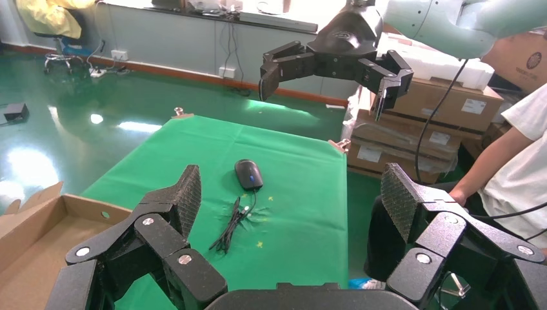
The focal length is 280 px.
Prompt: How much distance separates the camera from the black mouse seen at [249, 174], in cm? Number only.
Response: 68.9

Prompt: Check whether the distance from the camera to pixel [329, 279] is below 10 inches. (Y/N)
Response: N

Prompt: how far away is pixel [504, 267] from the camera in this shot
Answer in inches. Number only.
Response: 3.6

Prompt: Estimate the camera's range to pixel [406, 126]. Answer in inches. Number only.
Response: 66.4

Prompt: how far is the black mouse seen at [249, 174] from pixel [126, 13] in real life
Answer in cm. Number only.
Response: 316.0

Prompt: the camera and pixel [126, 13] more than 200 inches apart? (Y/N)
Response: N

